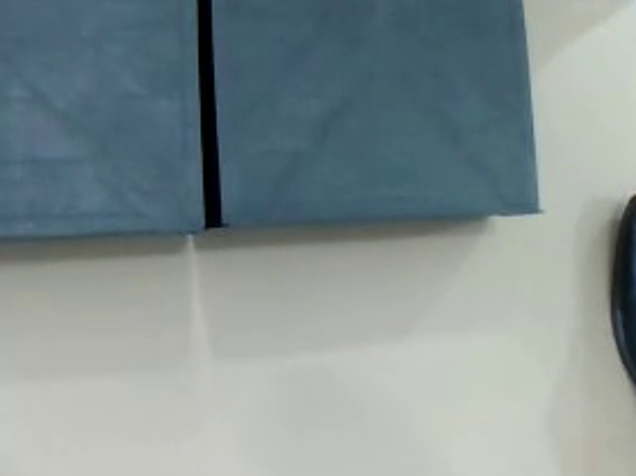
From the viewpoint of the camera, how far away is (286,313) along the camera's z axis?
51.2 cm

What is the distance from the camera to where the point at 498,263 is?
1.888 ft

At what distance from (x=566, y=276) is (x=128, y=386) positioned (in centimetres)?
32.5

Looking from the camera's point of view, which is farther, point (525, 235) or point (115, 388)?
point (525, 235)

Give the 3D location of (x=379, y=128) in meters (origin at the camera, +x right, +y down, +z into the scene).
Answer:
(0.036, -0.065, 0.489)

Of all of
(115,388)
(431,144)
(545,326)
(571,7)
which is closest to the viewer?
(115,388)

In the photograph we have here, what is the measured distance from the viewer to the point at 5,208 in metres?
0.408

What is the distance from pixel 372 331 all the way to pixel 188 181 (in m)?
0.162

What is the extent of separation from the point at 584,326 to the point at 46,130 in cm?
39.6

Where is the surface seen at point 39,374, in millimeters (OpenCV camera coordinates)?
(-160, 76, 451)

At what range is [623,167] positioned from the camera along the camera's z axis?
0.646 m

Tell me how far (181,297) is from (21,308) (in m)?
0.096

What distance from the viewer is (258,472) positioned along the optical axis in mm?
475

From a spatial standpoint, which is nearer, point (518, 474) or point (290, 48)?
point (290, 48)

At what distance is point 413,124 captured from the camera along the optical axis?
0.498 meters

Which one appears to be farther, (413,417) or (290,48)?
(413,417)

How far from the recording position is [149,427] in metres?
0.462

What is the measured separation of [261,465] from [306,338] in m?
0.085

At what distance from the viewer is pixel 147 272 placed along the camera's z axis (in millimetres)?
491

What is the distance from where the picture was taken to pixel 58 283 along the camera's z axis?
470mm

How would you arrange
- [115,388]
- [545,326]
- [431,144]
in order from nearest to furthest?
[115,388], [431,144], [545,326]

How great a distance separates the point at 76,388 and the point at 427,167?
0.246 meters

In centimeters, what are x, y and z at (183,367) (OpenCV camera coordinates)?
(-8.0, 7.6, 48.1)
